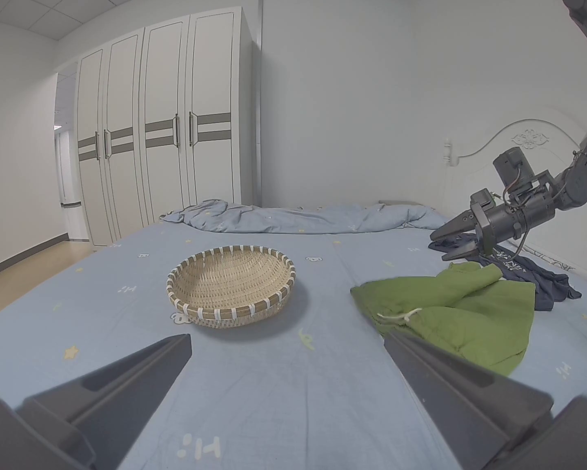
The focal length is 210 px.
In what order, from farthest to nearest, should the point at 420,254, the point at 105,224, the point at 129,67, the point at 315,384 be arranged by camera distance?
the point at 105,224, the point at 129,67, the point at 420,254, the point at 315,384

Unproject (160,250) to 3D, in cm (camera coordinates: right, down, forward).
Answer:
(-51.1, 6.0, 72.7)

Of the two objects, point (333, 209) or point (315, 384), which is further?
point (333, 209)

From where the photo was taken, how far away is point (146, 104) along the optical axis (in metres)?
1.204

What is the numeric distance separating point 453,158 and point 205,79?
72.56 inches

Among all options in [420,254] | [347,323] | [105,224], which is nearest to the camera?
[347,323]

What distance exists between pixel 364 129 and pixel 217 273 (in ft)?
6.072

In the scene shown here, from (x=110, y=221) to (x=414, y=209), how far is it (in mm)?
2320

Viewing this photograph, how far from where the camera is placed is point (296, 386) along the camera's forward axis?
26.1 centimetres

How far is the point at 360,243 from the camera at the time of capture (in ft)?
2.705

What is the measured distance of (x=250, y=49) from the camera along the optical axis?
4.623 feet

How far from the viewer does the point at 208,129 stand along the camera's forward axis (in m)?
1.295

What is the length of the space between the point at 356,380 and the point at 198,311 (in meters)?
0.260

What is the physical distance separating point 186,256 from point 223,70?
4.251 ft

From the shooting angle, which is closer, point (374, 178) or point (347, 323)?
point (347, 323)

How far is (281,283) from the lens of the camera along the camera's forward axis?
471 mm

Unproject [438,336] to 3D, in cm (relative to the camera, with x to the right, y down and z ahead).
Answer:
(23.7, 16.5, 28.4)

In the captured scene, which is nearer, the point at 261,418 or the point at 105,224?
the point at 261,418

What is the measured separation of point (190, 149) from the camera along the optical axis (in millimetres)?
1332

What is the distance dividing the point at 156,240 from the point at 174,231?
5.27 inches

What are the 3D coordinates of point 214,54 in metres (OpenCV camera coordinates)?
(-0.535, -1.247, 1.122)

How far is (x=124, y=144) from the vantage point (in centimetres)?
128.6

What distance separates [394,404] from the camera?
0.221m
